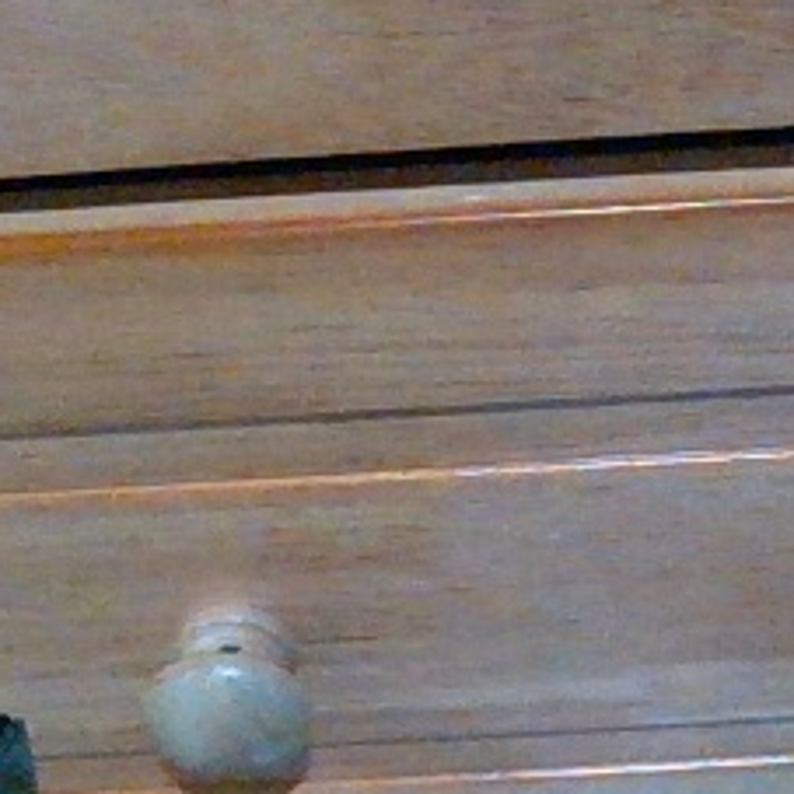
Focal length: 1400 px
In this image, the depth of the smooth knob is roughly 20 cm.
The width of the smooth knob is 2 cm.
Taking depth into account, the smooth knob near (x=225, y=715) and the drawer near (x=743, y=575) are 8 cm apart.
